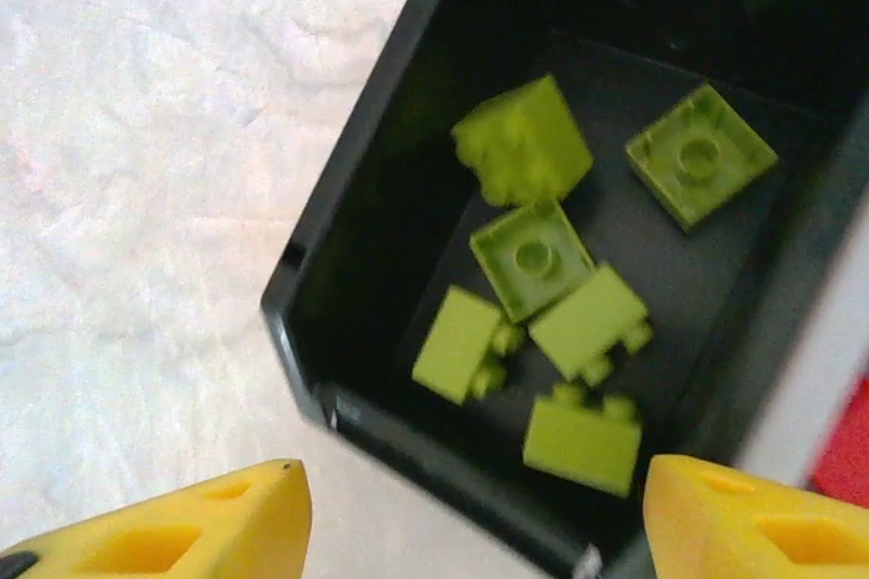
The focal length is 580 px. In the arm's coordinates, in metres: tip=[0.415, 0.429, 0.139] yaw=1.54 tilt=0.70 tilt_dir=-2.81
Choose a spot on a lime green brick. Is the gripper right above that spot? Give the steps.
Lime green brick: at (698, 155)
Where the gripper would land: (556, 438)
Error right in the picture ≈ 0.048 m
Error up in the picture ≈ 0.088 m
Picture right, in the arm's axes = (cos(yaw), sin(yaw)) = (cos(1.54), sin(1.54)) = (0.031, 1.000)
Picture up, in the arm's axes = (-sin(yaw), cos(yaw)) = (-1.000, 0.031)
Move = error right × picture right + error up × picture up = 0.048 × (0.031, 1.000) + 0.088 × (-1.000, 0.031) = (-0.087, 0.051) m
Goal = tip + move = (0.415, 0.429) + (-0.087, 0.051) = (0.328, 0.480) m
Length of the move = √((-0.087)² + 0.051²) = 0.101 m
Lined up (within 0.02 m)? 0.101 ≥ 0.02, so no
